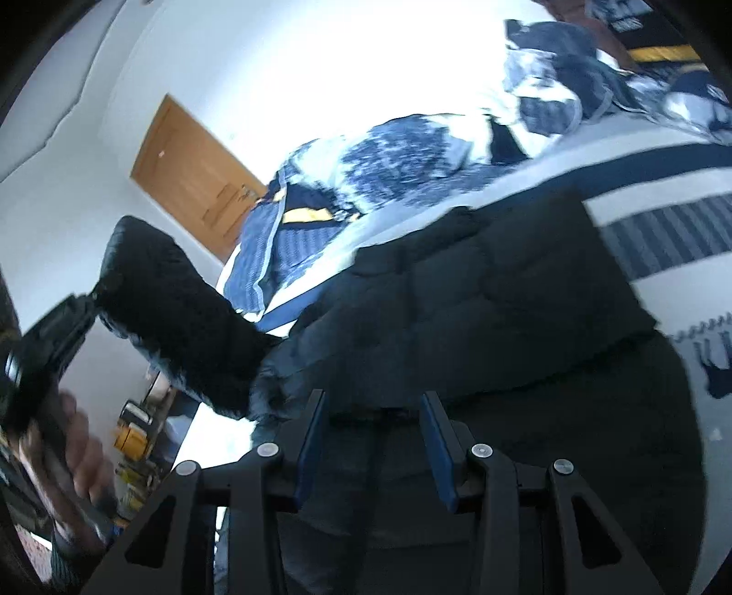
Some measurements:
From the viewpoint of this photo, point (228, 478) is 6.6 cm away.
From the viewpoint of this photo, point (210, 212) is 200.8 cm away.
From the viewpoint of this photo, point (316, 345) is 35.0 cm away.
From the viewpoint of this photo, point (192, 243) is 221.1 cm away.
